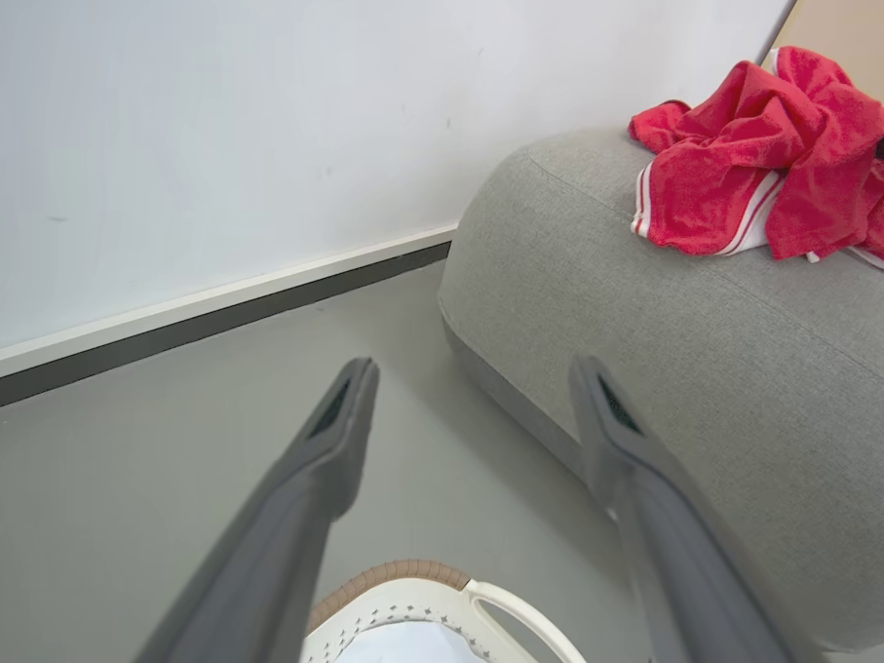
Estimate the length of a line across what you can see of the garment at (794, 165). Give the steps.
True span ≈ 16.8 cm
Edge pixels: (780, 258), (812, 52)
Span in the image = √((812 - 780)² + (258 - 52)²) = 208 px
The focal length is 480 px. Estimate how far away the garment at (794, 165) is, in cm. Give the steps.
Distance from the camera = focal length × true span / span in the image = 480 × 16.8 / 208 = 38.8 cm
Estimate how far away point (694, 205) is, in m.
0.377
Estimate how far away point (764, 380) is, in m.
0.362
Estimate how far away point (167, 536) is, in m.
0.428
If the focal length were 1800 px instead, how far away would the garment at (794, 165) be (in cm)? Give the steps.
Distance from the camera = focal length × true span / span in the image = 1800 × 16.8 / 208 = 145.4 cm
